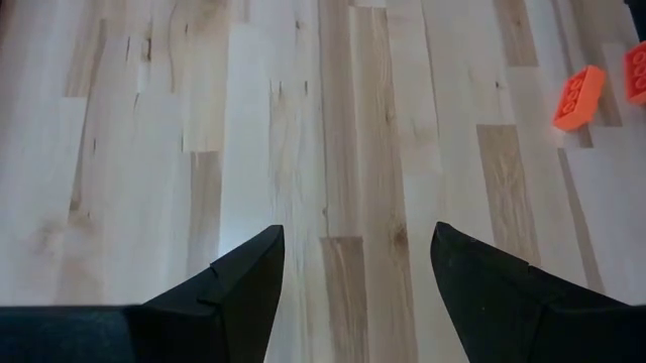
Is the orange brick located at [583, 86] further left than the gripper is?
No.

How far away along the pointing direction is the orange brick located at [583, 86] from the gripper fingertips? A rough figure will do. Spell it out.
Twenty-six centimetres.

